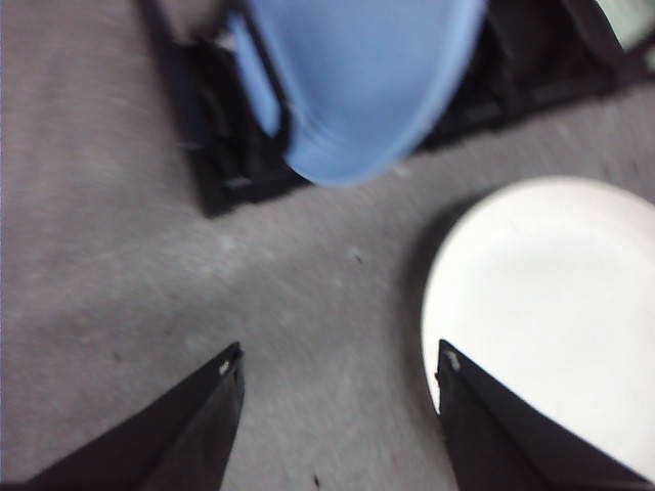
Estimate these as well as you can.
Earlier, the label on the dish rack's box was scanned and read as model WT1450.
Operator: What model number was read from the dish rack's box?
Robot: The model number read from the box was WT1450.
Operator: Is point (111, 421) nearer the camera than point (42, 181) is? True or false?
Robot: true
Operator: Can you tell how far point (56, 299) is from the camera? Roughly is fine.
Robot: approximately 259 millimetres
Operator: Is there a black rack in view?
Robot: Yes, at the top.
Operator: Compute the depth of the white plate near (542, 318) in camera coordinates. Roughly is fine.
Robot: approximately 289 millimetres
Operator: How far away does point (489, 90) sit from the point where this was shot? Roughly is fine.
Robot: approximately 312 millimetres
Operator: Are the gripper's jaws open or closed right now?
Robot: Open
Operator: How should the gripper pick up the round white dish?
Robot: Grip it gently by the rim and keep it level as you lift.
